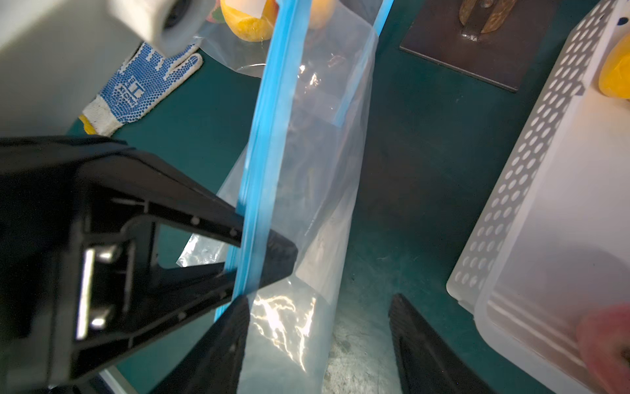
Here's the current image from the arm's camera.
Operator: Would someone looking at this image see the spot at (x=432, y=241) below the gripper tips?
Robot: no
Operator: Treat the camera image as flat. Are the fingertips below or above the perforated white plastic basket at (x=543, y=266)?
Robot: below
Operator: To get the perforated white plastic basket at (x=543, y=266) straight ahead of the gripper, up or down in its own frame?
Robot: down
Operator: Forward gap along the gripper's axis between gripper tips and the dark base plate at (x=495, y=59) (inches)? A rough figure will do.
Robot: 9 inches
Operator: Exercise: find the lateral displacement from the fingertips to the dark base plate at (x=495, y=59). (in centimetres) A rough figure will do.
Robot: 21 centimetres right
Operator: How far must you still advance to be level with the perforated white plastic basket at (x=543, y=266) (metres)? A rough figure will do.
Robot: 0.09 metres
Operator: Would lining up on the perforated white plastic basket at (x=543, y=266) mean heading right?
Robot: yes
